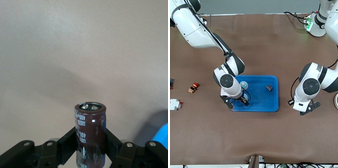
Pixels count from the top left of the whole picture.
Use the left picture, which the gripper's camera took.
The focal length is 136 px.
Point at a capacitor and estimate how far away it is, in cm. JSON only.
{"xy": [90, 131], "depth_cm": 11.7}
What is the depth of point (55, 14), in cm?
23.4
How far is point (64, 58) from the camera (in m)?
0.246
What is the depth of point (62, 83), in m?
0.254
